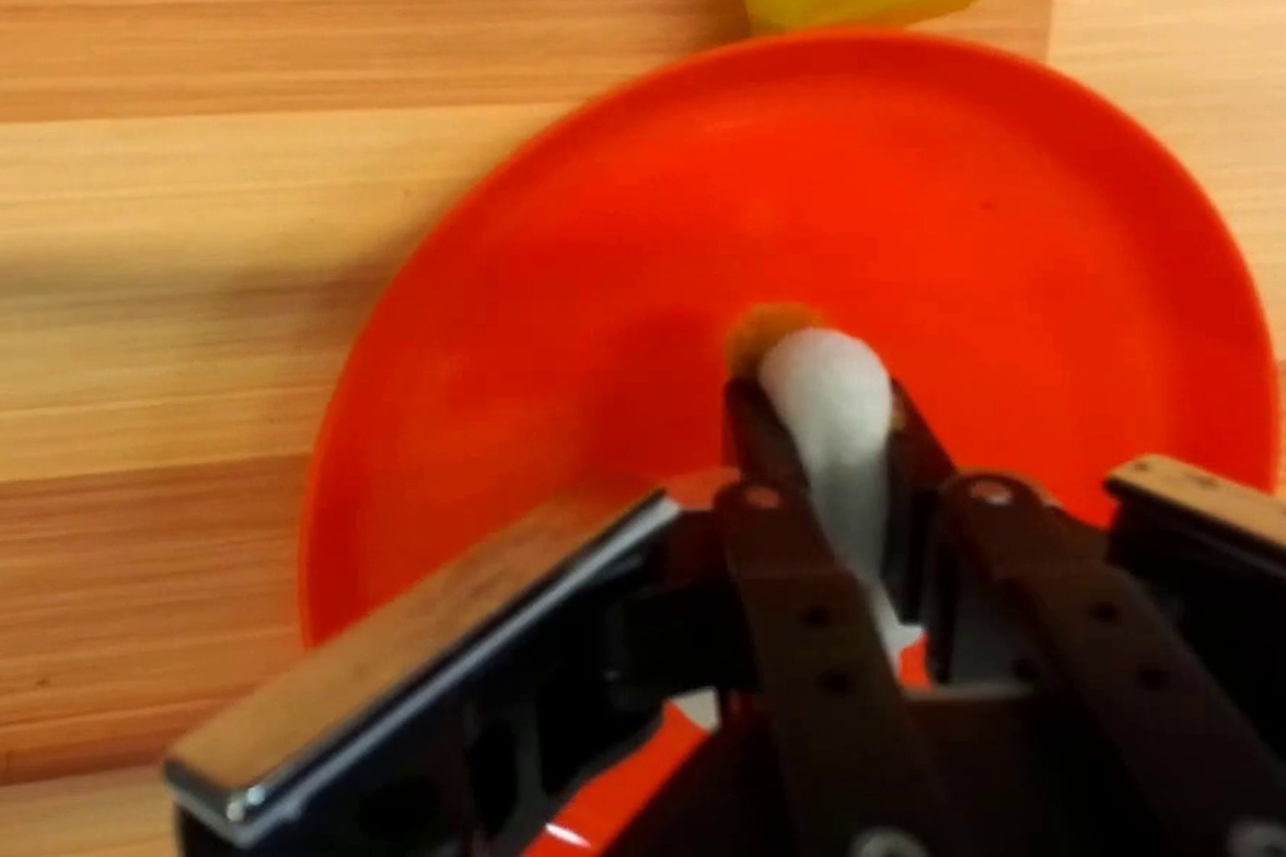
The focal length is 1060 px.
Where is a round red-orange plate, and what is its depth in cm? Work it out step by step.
Position in the image: (884, 178)
Edge pixels: (345, 369), (1227, 236)
Apparent span = √((1227 - 345)² + (369 - 236)²) = 892 px
Real span ≈ 15.9 cm
Depth = focal length × real span / apparent span = 1060 × 15.9 / 892 = 18.9 cm
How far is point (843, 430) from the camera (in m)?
0.161
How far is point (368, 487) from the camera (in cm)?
18.5
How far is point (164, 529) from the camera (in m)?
0.189
